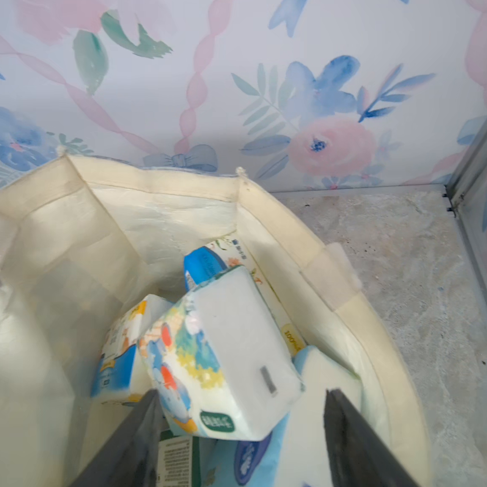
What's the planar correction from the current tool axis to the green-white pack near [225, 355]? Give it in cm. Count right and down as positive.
-1.4, 3.3

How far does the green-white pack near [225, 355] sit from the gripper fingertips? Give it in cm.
6.3

